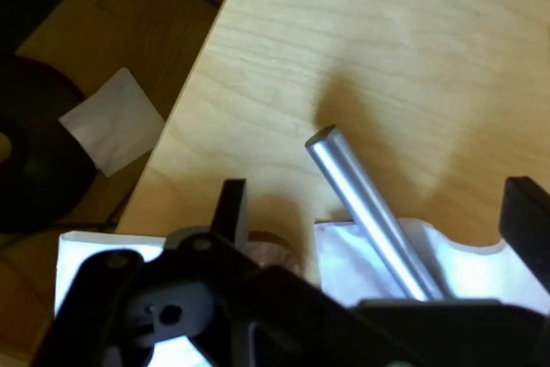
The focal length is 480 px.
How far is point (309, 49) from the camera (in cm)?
27.0
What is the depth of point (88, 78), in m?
0.975
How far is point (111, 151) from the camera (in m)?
0.979
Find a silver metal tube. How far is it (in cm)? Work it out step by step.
Position in the image: (326, 146)
Opposite edges: (362, 227), (389, 209)
Size in pixels = sqrt((389 - 362)**2 + (227 - 209)**2) = 32 px
Physical size ~ 1.8 cm
Distance = focal length * physical size / size in pixels = 480 * 1.8 / 32 = 27.0 cm
